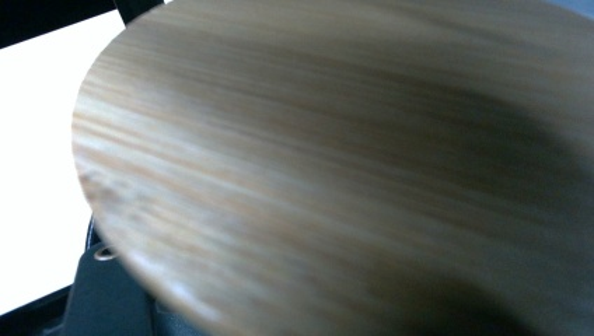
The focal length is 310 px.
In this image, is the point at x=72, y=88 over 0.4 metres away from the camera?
No

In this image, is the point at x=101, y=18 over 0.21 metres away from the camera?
Yes

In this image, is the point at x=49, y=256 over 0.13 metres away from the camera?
Yes

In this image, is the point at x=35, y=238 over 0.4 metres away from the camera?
No

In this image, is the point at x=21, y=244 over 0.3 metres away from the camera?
No

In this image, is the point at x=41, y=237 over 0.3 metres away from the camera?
No

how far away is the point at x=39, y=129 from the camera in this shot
From the viewpoint of this photo, the point at x=39, y=129 is 0.26 metres away.

